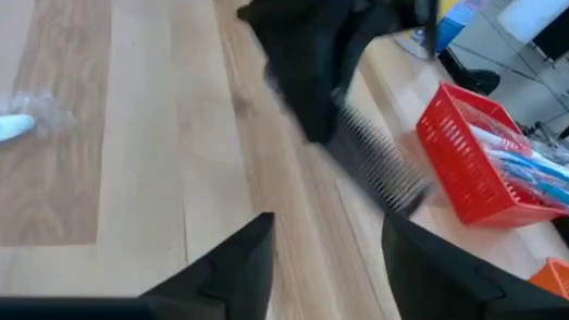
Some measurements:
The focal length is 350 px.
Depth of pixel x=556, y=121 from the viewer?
~355 cm
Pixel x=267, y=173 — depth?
~25 cm
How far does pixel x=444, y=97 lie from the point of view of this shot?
~35 cm
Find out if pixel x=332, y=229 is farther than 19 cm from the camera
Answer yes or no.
yes
